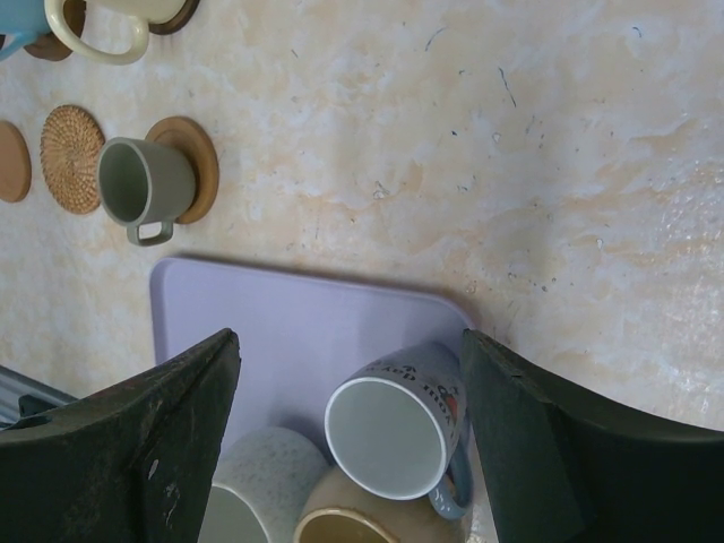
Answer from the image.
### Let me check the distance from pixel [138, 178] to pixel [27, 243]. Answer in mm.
261mm

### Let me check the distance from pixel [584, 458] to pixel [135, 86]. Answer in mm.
446mm

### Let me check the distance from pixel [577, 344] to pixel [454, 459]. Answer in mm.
101mm

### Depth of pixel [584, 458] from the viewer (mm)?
69mm

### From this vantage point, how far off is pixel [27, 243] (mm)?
520mm

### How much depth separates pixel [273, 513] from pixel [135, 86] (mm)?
104mm

